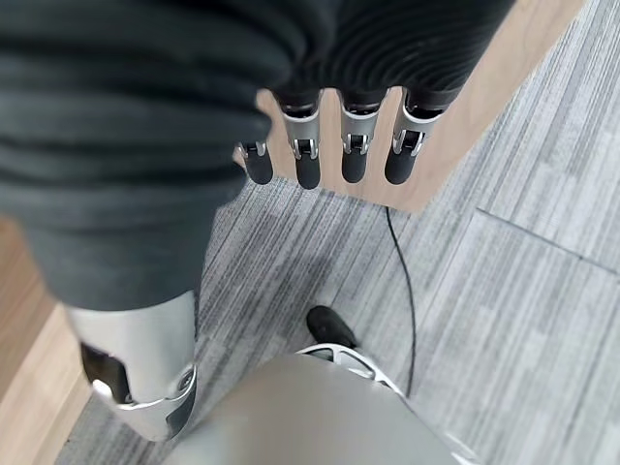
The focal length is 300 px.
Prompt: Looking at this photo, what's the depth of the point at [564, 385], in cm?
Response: 56

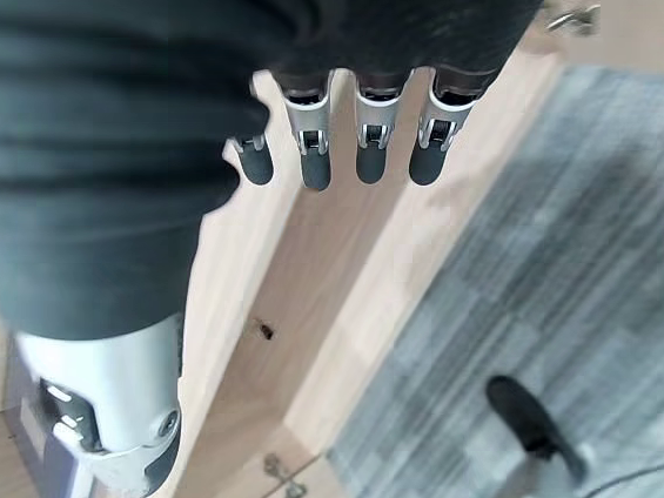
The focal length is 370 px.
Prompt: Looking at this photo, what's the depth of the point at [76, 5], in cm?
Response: 4

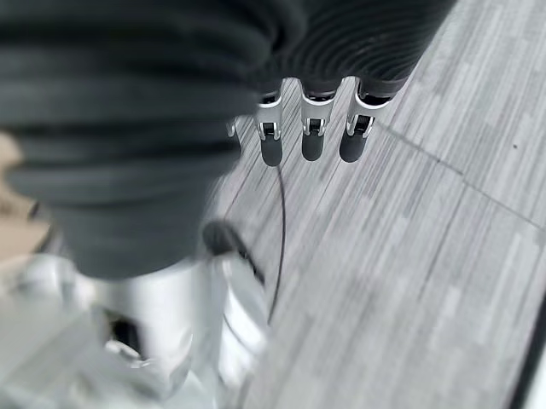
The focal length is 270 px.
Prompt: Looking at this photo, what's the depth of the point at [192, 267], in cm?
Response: 17

